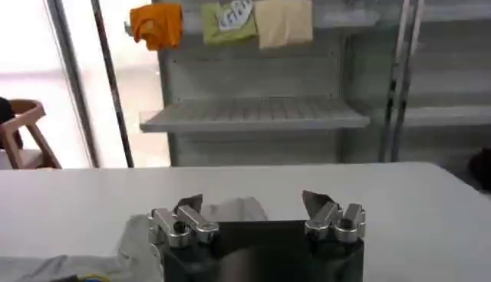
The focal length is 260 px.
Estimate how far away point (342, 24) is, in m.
0.882
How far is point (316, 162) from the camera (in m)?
1.396
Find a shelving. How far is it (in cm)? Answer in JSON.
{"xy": [285, 113], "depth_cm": 106.3}
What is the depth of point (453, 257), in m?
0.259
